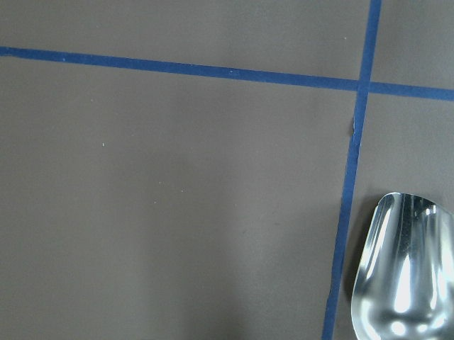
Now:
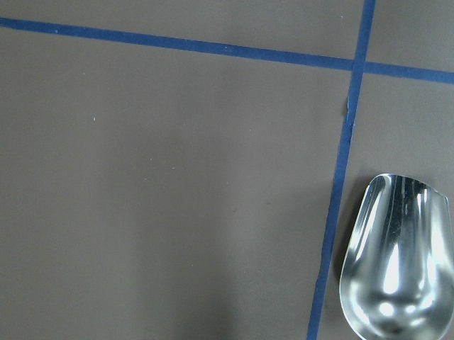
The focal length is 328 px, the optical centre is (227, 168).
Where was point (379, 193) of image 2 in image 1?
[388, 212]
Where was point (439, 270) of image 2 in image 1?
[450, 288]
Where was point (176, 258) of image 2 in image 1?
[187, 280]
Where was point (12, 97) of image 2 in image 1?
[22, 125]
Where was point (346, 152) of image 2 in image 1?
[353, 172]
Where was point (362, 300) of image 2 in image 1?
[373, 319]
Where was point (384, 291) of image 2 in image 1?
[396, 310]
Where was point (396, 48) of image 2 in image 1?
[401, 67]
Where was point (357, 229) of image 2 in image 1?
[367, 247]
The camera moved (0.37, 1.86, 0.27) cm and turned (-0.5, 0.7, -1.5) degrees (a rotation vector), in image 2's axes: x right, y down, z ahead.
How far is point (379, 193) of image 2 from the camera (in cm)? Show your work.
In image 1: (388, 212)
Lens distortion: small
Without the rotation = (388, 212) rotated by (0.5, -0.7, 1.5) degrees = (382, 213)
Shift in y = 213 - 193 = 20 px
Pixels from centre = 213 - 168 = 45 px
Depth = (focal length * move down - pixels from centre * move ahead) / shift = (328 * 1.86 - 45 * 0.27) / 20 = (610.08 - 12.15) / 20 = 597.93 / 20 = 29.9 cm
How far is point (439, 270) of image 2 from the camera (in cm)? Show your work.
In image 1: (450, 288)
Lens distortion: small
Without the rotation = (450, 288) rotated by (0.5, -0.7, 1.5) degrees = (440, 289)
Shift in y = 289 - 270 = 19 px
Pixels from centre = 289 - 168 = 121 px
Depth = (focal length * move down - pixels from centre * move ahead) / shift = (328 * 1.86 - 121 * 0.27) / 19 = (610.08 - 32.67) / 19 = 577.41 / 19 = 30.4 cm
